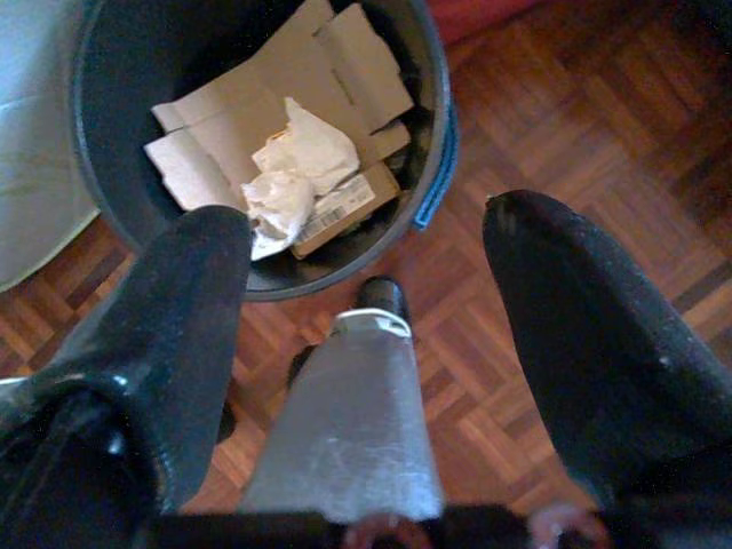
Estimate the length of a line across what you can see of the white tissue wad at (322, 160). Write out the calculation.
Physical size ≈ 8.2 cm
Endpoints: (277, 135), (348, 175)
Size in the image = sqrt((348 - 277)^2 + (175 - 135)^2) = 81 px
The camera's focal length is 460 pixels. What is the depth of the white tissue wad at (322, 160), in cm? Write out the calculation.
Distance from the camera = focal length * physical size / size in the image = 460 * 8.2 / 81 = 46.6 cm
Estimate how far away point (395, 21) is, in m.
0.360
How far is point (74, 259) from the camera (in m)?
0.643
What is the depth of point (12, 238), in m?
0.523
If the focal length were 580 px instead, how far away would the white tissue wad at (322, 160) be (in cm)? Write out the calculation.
Distance from the camera = focal length * physical size / size in the image = 580 * 8.2 / 81 = 58.7 cm
